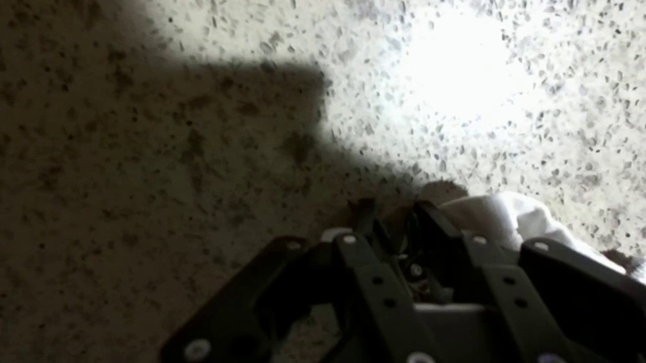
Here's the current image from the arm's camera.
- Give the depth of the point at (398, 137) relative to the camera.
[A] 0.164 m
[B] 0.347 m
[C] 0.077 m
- [A]
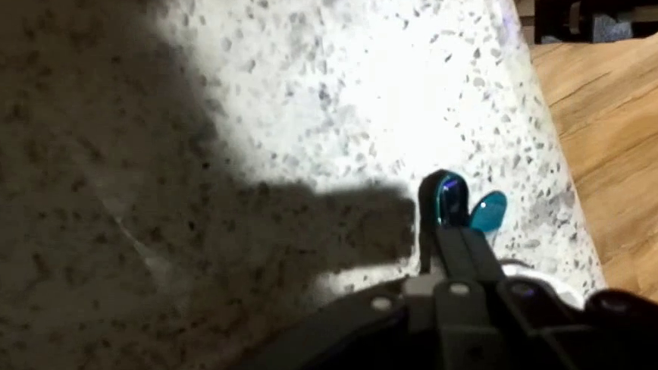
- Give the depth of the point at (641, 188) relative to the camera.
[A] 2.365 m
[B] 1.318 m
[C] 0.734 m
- [B]
